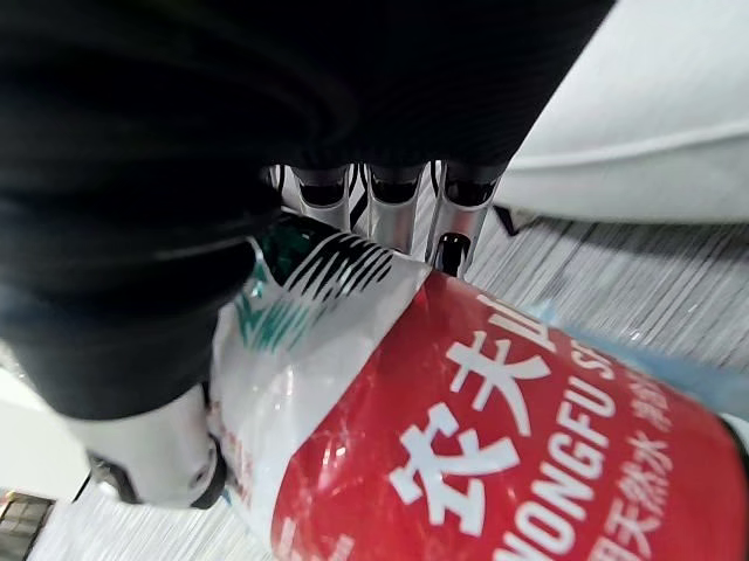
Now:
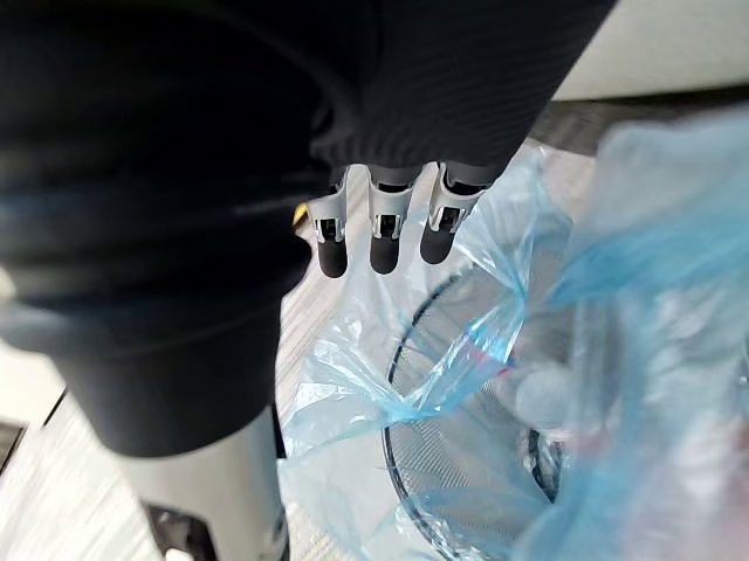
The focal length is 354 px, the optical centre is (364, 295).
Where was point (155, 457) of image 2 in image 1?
on the gripper
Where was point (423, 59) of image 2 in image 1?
on the gripper
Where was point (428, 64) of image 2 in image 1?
on the gripper
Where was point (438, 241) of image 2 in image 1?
moved
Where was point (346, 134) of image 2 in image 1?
on the gripper
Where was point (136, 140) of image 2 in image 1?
on the gripper
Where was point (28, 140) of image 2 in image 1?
on the gripper
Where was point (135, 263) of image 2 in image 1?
on the gripper
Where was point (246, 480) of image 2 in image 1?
on the gripper
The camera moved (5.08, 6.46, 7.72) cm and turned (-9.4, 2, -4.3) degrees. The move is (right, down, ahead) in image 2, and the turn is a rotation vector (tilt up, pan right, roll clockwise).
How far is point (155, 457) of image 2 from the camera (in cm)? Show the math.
Same point in image 1: it moves with the camera, so can't triangulate
Estimated depth ~ 5.9 cm
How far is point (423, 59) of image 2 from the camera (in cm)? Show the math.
Same point in image 1: it moves with the camera, so can't triangulate
Estimated depth ~ 5.1 cm
